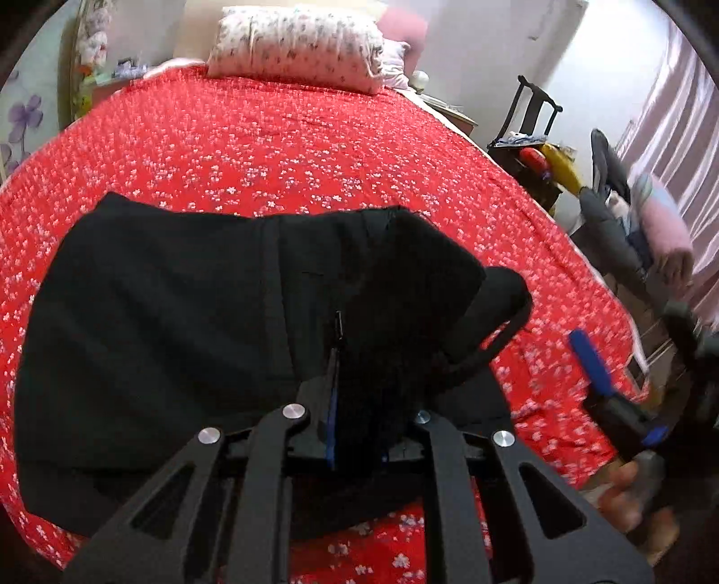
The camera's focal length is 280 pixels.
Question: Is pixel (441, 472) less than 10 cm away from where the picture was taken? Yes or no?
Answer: Yes

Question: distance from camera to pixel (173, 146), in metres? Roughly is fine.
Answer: 0.33 m

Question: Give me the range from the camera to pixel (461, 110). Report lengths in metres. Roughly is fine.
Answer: 1.65 m

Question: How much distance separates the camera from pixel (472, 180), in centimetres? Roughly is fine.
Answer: 55 cm

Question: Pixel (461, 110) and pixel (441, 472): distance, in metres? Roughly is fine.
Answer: 2.27 m

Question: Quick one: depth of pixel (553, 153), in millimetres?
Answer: 1131 mm

